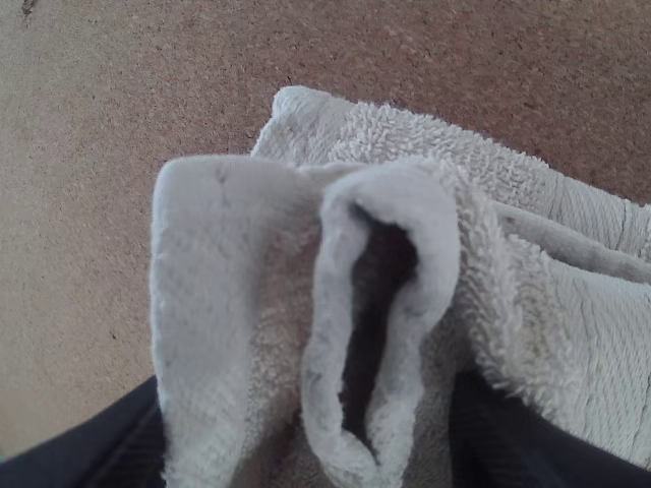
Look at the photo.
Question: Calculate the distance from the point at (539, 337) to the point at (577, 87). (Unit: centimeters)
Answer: 6.5 cm.

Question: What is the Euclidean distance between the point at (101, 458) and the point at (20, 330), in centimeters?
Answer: 20.3 cm.

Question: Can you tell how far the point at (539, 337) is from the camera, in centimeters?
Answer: 9.2 cm.

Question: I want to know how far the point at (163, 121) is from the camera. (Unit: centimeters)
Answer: 16.6 cm.

